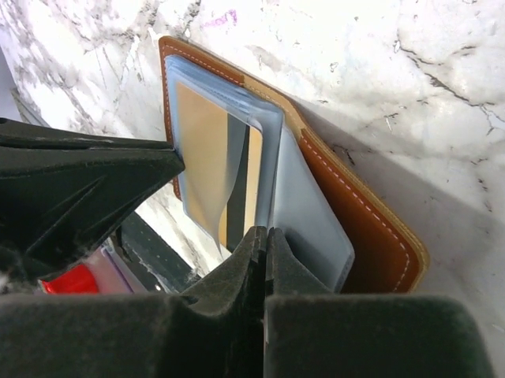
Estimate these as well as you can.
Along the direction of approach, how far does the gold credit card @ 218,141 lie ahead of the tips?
about 3.0 cm
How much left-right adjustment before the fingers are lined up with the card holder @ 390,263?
3.9 cm right
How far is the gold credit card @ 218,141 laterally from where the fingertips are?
2.1 cm left
